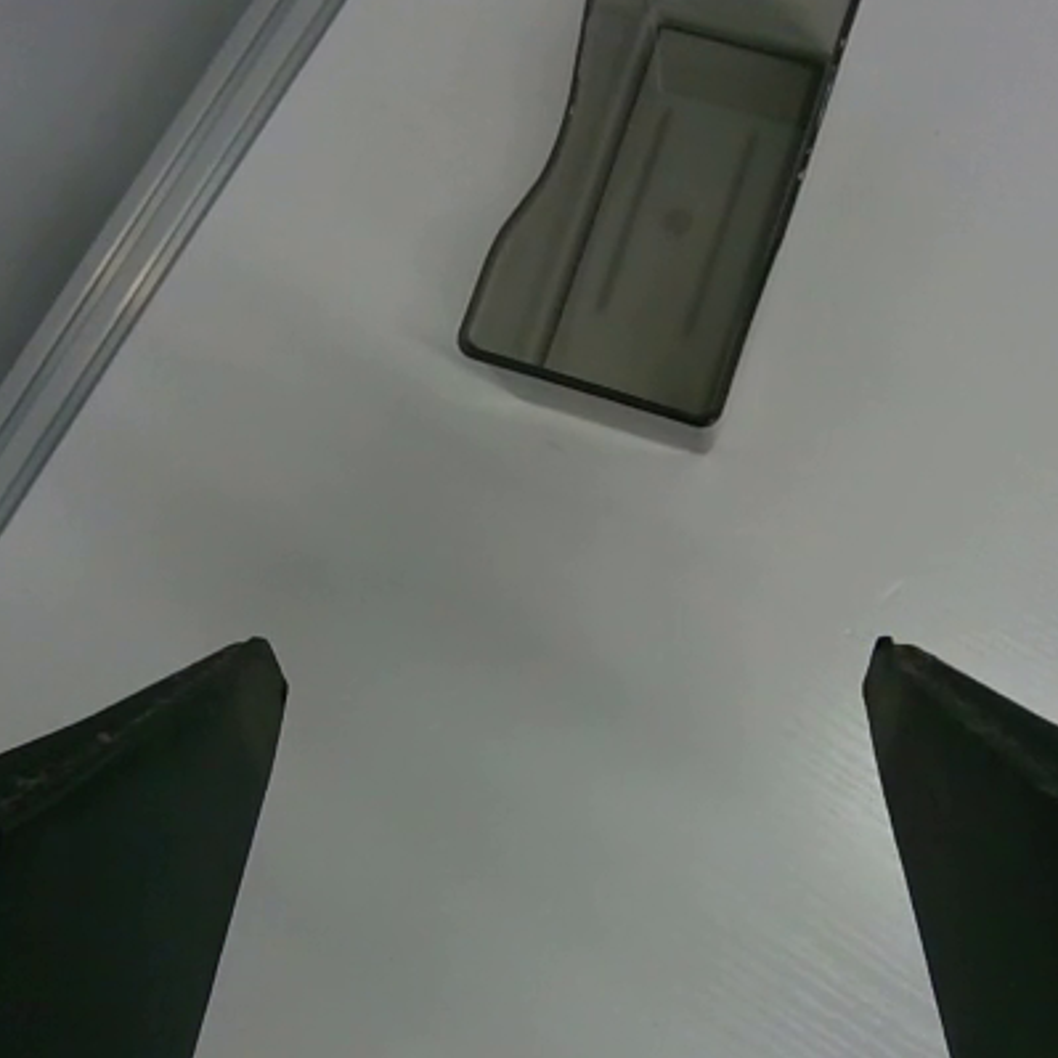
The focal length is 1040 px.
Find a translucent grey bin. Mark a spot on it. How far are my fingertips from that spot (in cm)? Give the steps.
Where the fingertips would meet: at (567, 666), depth ~ 14.9 cm
Translucent grey bin: at (619, 285), depth ~ 36.5 cm
Ahead = object depth - fingertip depth = 36.5 - 14.9 = 21.6 cm
Right of the fingertips ~ 0.8 cm
Down from the fingertips ~ -10.7 cm
Total distance = sqrt(ahead**2 + right**2 + down**2) = sqrt(21.6**2 + 0.8**2 + (-10.7)**2) = 24.1 cm
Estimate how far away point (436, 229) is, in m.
0.377
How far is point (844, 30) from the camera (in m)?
0.306
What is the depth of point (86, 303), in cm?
39.3
